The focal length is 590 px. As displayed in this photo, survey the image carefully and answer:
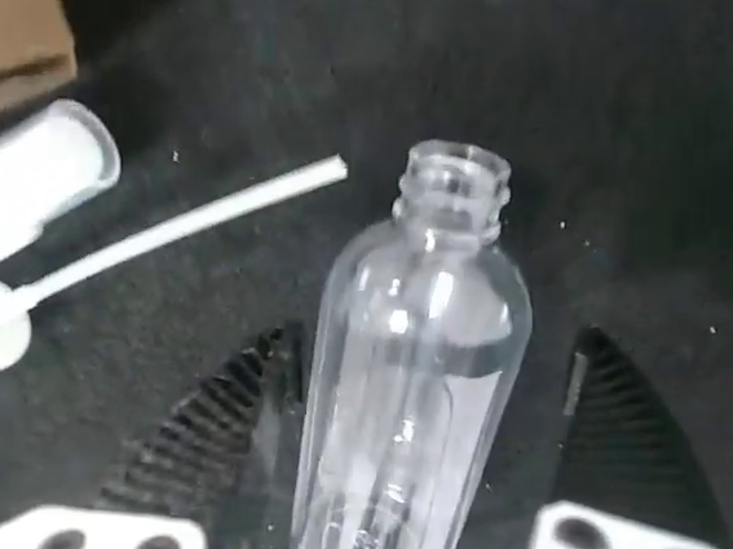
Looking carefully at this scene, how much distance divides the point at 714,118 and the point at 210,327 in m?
0.123

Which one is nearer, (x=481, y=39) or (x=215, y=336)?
(x=481, y=39)

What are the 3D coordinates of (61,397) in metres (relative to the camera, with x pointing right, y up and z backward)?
(-0.085, -0.034, -0.162)

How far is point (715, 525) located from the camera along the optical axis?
8.1 cm

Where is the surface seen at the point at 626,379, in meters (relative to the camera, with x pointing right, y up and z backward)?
(0.048, -0.019, -0.110)

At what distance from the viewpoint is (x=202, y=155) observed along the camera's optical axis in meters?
0.129

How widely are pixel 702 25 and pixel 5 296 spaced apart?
16.3 cm

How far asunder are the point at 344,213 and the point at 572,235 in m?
0.052

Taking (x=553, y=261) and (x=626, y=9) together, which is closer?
(x=626, y=9)

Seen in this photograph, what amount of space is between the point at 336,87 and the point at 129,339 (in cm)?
8.5

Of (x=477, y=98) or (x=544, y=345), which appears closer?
(x=477, y=98)

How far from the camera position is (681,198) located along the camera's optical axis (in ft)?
0.424

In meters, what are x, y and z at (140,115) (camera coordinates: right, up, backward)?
(-0.049, 0.034, -0.125)

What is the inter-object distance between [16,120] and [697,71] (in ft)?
0.469

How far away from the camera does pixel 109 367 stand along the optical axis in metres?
0.157

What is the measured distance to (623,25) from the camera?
11.4 cm

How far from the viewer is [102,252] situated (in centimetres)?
14.1

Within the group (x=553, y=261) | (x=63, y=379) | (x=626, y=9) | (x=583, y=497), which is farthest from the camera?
(x=63, y=379)

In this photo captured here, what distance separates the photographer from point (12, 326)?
0.469 feet

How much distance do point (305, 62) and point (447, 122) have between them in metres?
0.032

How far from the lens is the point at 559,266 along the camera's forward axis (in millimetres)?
138

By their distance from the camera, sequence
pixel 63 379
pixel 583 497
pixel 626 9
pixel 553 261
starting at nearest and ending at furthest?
pixel 583 497, pixel 626 9, pixel 553 261, pixel 63 379

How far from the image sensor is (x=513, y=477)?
16.8 cm
